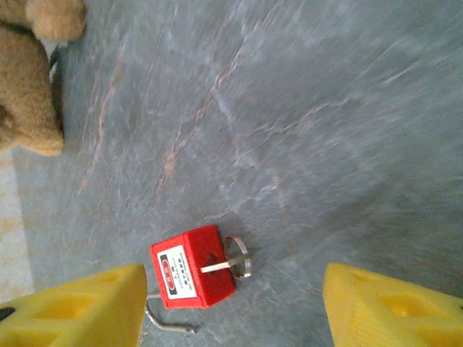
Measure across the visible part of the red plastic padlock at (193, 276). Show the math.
True size: about 3.8 cm
Edges: (180, 235), (203, 308)
Apparent size = sqrt((203 - 180)^2 + (308 - 235)^2) = 77 px
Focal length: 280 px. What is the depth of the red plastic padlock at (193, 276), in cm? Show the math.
Depth = focal length * true size / apparent size = 280 * 3.8 / 77 = 13.8 cm
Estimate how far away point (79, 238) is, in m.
0.33
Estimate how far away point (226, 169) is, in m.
0.15
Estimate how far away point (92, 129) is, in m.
0.27
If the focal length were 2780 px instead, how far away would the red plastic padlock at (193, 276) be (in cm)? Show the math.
Depth = focal length * true size / apparent size = 2780 * 3.8 / 77 = 137.2 cm
